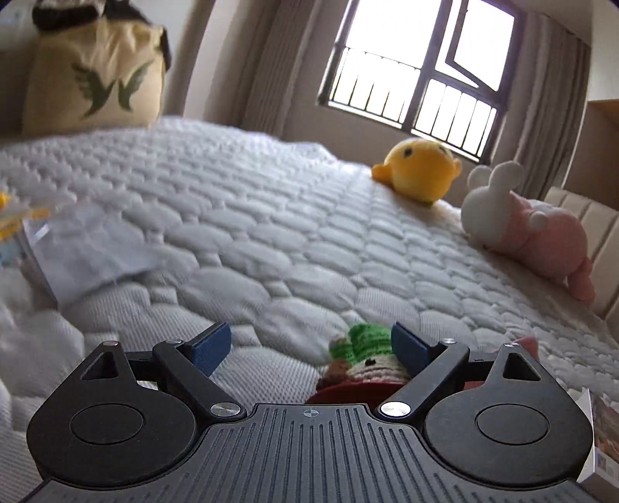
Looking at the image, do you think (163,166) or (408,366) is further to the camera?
(163,166)

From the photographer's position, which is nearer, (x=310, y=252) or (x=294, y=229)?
(x=310, y=252)

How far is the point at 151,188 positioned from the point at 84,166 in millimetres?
172

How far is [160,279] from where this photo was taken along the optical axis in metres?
0.22

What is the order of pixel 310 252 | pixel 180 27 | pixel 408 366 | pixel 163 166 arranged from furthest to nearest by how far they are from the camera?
pixel 180 27, pixel 163 166, pixel 310 252, pixel 408 366

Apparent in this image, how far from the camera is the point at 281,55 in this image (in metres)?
1.70

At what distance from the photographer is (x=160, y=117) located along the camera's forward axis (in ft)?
3.48

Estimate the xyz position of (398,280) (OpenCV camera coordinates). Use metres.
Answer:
(0.115, 0.032, 0.363)

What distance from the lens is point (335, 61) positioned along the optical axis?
177.9 cm

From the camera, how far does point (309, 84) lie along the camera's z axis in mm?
1842

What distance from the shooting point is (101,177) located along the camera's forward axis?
14.35 inches

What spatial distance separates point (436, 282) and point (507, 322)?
0.13 meters

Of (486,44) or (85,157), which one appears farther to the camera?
(486,44)

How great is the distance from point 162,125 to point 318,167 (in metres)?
0.61

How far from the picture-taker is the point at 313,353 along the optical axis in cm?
20.9

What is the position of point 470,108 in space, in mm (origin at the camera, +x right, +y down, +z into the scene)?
(1167, -1064, 1673)

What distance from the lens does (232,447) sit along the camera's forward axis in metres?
0.05

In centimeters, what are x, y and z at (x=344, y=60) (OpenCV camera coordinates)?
(25.6, -144.1, 178.0)

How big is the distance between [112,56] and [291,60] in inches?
59.41

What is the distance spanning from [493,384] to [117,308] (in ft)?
0.73

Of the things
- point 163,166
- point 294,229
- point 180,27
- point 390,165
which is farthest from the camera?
point 180,27

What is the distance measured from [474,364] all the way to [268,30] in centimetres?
232.2

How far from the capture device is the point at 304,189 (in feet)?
2.00
